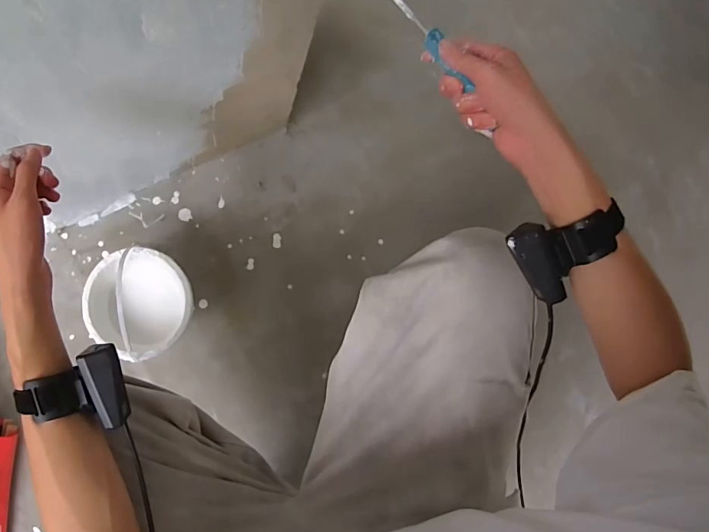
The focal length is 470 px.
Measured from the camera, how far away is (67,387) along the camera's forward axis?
0.324 meters

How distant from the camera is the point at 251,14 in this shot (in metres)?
0.524

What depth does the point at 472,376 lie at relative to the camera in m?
0.433

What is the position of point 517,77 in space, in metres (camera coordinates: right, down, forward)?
(0.139, -0.153, 0.353)

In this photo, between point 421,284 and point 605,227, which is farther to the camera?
point 421,284

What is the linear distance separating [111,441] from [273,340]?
1.708 ft

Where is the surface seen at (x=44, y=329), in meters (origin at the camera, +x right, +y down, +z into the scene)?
(-0.251, 0.056, 0.323)

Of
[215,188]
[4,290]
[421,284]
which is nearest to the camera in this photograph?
[4,290]

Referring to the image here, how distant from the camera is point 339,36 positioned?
998mm

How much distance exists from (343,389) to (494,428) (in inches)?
6.85

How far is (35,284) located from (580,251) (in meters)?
0.449

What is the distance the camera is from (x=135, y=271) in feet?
2.319

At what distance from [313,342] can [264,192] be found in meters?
0.313

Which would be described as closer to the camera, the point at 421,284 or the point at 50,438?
the point at 50,438

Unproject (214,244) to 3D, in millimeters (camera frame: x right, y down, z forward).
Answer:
(-265, -39, 868)

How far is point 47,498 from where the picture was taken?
11.55 inches

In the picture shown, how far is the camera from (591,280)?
0.357 meters

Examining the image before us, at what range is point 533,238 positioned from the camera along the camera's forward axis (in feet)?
1.226

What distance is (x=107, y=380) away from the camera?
33.7cm

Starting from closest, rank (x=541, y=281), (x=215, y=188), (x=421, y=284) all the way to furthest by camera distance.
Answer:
(x=541, y=281) → (x=421, y=284) → (x=215, y=188)

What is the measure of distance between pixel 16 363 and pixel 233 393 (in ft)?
1.797

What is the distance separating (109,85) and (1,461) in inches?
25.97

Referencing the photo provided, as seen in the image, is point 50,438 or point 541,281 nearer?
point 50,438
